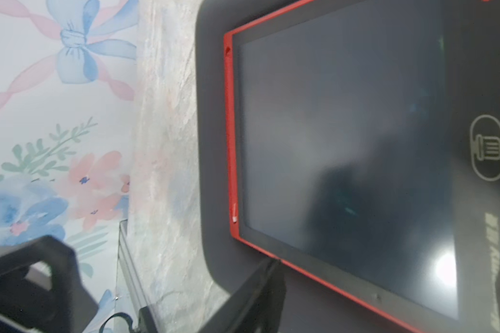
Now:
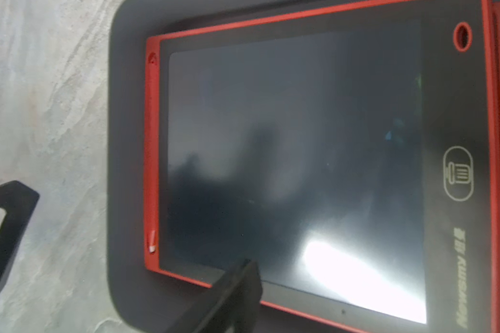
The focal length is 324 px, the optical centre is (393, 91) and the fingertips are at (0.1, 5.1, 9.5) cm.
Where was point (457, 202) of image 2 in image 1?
[487, 182]
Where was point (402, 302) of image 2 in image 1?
[431, 293]
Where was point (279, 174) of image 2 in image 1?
[329, 152]
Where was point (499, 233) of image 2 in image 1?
out of view
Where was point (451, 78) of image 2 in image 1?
[476, 35]
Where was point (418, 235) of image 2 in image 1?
[448, 218]
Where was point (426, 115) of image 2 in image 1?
[450, 81]
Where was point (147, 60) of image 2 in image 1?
[224, 54]
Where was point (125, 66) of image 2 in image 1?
[209, 61]
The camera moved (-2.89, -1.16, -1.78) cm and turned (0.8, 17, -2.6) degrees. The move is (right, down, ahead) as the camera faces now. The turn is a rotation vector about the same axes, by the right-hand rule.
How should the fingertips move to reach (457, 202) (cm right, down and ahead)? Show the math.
Match in image 1: (487, 182)
Lens distortion: small
Corrected for the turn = (487, 182) rotated by (-0.8, -17, 2.6) degrees = (384, 185)
Disparity in x = 384 - 457 = -73 px
Pixels from centre = 384 - 393 = -9 px
Depth = (focal length * move right - pixels from centre * move ahead) / disparity = (324 * (-2.89) - (-9) * (-1.78)) / (-73) = (-936.36 - 16.02) / (-73) = -952.38 / (-73) = 13.0 cm
Right of the camera: about 2.6 cm
Down from the camera: about 4.1 cm
Offset = (right, down, depth) - fingertips = (2.6, 4.1, 13.0) - (0.1, 5.1, 9.5) = (2.5, -1.0, 3.5) cm
Between the fingers? no
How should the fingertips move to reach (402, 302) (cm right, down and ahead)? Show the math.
Match in image 1: (431, 293)
Lens distortion: small
Corrected for the turn = (431, 293) rotated by (-0.8, -17, 2.6) degrees = (324, 302)
Disparity in x = 324 - 402 = -78 px
Pixels from centre = 324 - 393 = -69 px
Depth = (focal length * move right - pixels from centre * move ahead) / disparity = (324 * (-2.89) - (-69) * (-1.78)) / (-78) = (-936.36 - 122.82) / (-78) = -1059.18 / (-78) = 13.6 cm
Right of the camera: about 0.4 cm
Down from the camera: about 8.3 cm
Offset = (right, down, depth) - fingertips = (0.4, 8.3, 13.6) - (0.1, 5.1, 9.5) = (0.3, 3.2, 4.1) cm
Between the fingers? no
